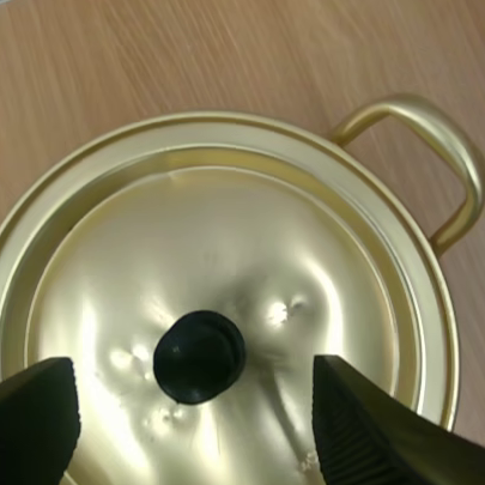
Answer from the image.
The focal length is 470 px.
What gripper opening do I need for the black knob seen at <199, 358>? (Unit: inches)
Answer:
About 1.2 in
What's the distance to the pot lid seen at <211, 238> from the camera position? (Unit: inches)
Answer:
About 6.7 in
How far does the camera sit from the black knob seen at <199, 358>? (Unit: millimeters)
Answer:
About 139 mm
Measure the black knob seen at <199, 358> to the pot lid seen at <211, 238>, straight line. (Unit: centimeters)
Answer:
About 4.8 cm
